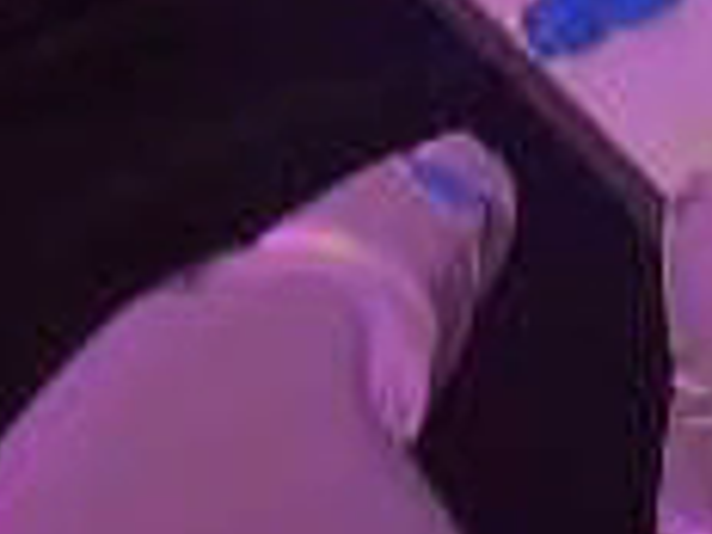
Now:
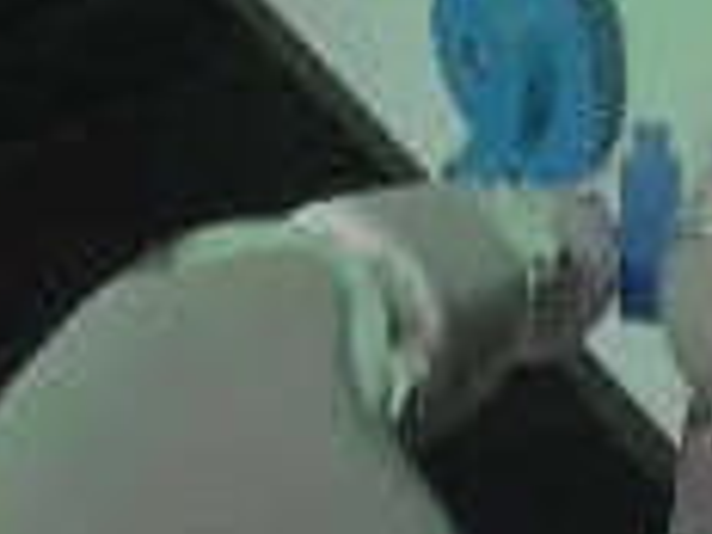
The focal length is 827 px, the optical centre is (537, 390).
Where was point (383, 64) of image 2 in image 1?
out of view
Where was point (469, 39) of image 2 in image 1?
out of view
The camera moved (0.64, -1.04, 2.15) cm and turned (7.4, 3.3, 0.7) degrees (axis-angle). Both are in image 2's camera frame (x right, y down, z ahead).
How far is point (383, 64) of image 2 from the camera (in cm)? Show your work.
Same point in image 1: out of view, so can't triangulate
Estimated depth: about 27.0 cm
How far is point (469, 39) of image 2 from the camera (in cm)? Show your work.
Same point in image 1: out of view, so can't triangulate
Estimated depth: about 18.5 cm
